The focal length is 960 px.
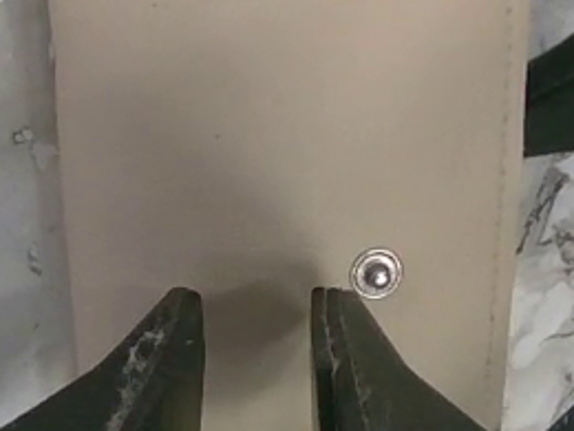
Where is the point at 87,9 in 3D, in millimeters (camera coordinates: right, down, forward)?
(-30, -31, 143)

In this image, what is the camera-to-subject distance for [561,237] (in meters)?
0.253

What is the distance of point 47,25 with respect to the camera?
0.153 metres

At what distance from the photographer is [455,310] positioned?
0.548 ft

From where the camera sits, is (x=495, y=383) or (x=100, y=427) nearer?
(x=100, y=427)

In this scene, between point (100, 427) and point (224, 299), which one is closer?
point (100, 427)

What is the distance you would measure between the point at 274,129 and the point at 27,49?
41 mm

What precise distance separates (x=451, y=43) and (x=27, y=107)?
0.226ft

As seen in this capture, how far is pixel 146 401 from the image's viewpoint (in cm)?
9.9

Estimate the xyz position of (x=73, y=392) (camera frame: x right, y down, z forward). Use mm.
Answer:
(-22, 18, 100)

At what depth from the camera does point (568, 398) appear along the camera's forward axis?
0.275 m

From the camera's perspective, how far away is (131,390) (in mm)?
101

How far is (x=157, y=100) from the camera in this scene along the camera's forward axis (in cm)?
14.9

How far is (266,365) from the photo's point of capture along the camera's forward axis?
165 mm

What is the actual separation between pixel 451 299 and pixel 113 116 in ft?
0.215

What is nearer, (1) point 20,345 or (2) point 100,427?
(2) point 100,427

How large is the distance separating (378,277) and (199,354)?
35 millimetres

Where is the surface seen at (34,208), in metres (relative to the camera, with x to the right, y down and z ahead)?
(-0.042, -0.001, 0.161)

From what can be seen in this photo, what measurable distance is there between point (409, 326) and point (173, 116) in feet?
0.181

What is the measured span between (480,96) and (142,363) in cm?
7.6

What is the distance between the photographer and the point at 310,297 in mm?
152
